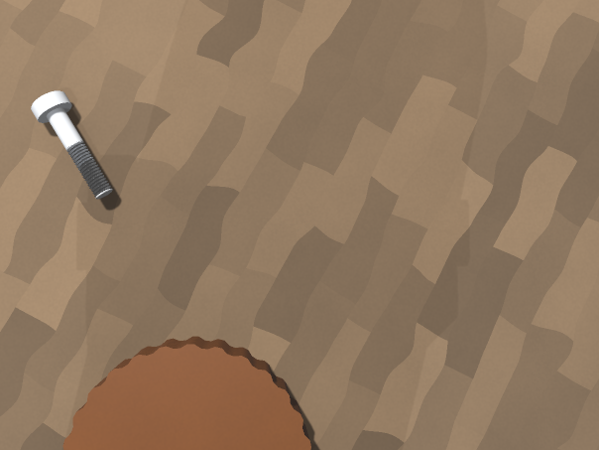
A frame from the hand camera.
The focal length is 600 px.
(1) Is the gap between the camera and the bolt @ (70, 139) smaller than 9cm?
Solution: No.
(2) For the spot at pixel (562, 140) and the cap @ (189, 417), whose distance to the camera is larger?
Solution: The spot at pixel (562, 140).
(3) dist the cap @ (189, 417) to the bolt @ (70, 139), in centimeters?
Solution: 7.5cm.
